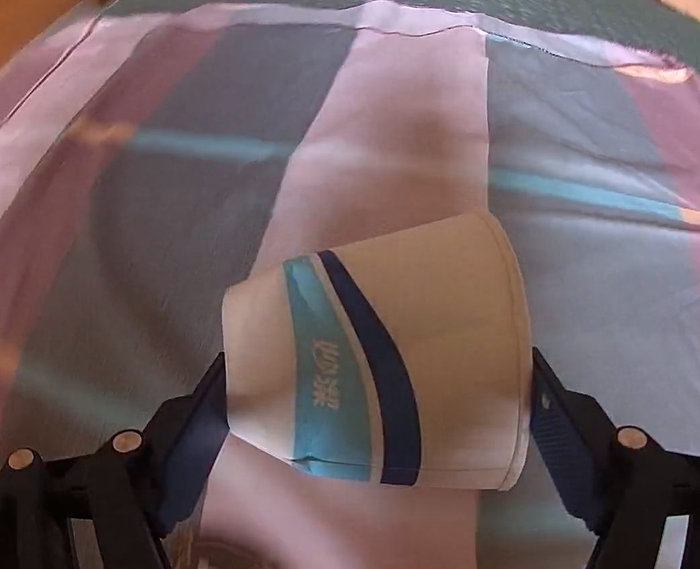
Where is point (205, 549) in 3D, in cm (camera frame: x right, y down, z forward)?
(-7.0, 12.5, 15.8)

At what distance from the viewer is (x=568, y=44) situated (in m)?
0.345

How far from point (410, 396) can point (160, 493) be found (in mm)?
64

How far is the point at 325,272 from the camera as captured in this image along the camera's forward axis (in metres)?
0.113

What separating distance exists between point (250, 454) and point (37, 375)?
15.1 cm

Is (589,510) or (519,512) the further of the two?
(519,512)

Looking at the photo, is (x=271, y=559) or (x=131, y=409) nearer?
(x=271, y=559)

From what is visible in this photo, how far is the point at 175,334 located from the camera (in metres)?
0.213

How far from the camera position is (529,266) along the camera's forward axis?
0.219 meters

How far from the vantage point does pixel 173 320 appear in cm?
21.7

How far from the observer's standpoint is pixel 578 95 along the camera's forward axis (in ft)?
0.972

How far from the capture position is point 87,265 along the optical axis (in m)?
0.238

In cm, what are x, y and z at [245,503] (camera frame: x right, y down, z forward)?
(-4.9, 10.2, 16.9)

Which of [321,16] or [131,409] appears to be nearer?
[131,409]

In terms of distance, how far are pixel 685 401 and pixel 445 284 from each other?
7.26 inches

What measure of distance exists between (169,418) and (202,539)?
0.121 metres

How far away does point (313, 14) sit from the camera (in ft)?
1.267

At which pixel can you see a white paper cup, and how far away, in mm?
[442,342], 105 mm
